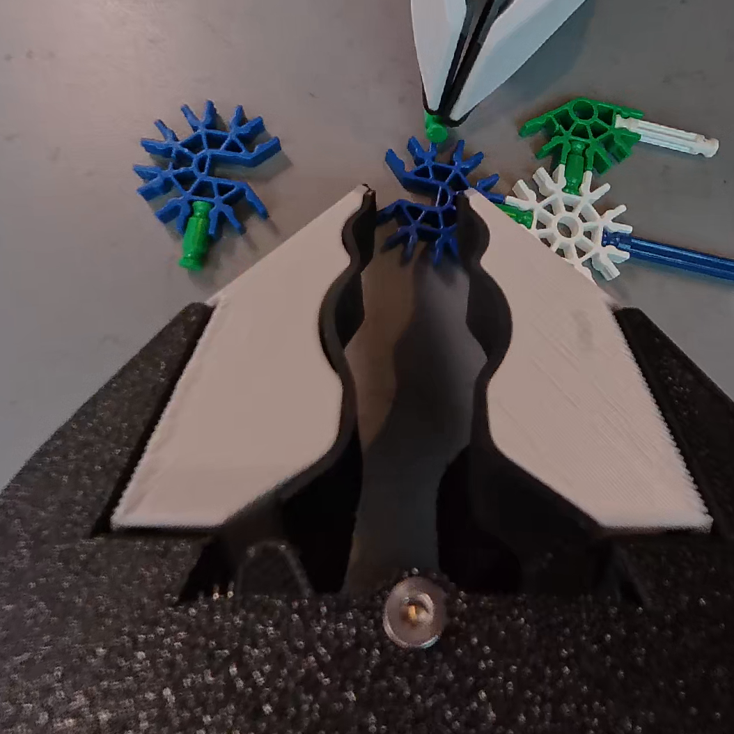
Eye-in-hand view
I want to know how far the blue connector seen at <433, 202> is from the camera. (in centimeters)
About 15.2 centimeters
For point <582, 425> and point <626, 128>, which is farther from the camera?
Point <626, 128>
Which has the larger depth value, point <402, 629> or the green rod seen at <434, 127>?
The green rod seen at <434, 127>
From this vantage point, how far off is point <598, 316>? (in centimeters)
About 9.1 centimeters
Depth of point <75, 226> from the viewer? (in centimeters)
About 15.0 centimeters
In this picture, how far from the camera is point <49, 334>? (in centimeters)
About 14.9 centimeters
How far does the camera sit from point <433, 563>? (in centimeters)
About 14.8 centimeters
